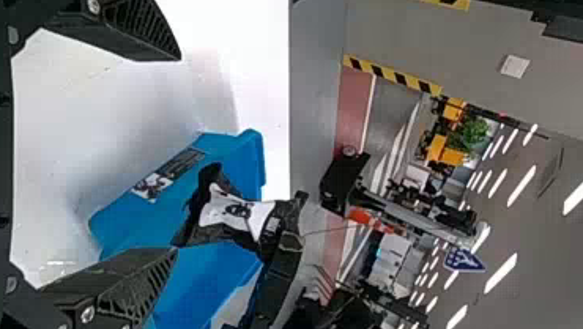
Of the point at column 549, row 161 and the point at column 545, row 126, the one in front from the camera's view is the point at column 545, row 126.
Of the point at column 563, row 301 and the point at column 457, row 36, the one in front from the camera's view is the point at column 457, row 36.
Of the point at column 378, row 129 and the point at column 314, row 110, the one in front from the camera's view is the point at column 314, row 110.
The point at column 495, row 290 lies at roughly 18.2 ft from the camera.
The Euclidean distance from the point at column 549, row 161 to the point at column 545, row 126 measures 15.7 ft.
